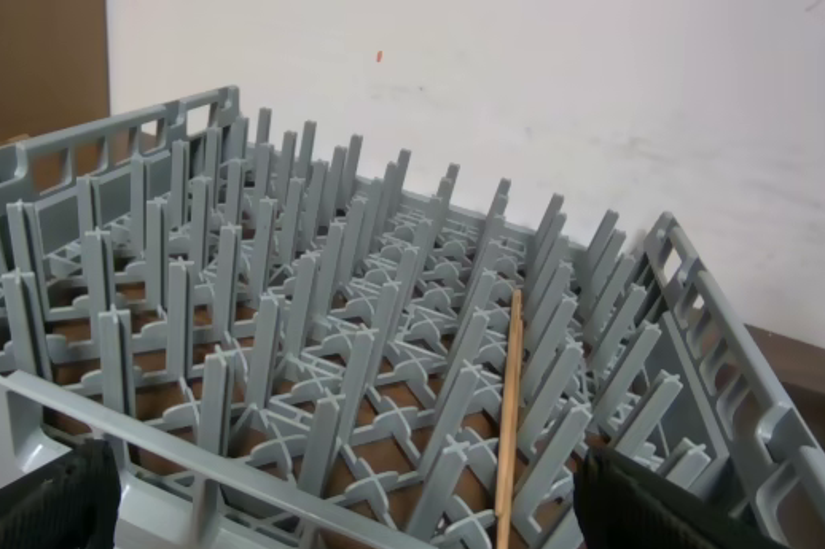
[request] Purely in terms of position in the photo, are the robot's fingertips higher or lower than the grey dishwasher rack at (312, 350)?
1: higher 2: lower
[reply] 2
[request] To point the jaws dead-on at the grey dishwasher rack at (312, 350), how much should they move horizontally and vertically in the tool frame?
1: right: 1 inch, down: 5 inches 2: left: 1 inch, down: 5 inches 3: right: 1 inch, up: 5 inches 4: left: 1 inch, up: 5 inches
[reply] 2
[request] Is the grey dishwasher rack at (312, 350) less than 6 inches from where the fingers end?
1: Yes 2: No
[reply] 2
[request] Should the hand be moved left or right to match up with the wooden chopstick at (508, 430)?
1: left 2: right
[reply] 2
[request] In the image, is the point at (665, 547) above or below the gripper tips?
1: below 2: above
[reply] 1
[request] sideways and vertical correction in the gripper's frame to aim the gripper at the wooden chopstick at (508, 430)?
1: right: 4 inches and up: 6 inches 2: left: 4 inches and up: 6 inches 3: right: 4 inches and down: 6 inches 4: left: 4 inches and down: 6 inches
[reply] 3
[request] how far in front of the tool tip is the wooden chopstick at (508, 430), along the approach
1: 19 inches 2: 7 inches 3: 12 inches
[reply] 2
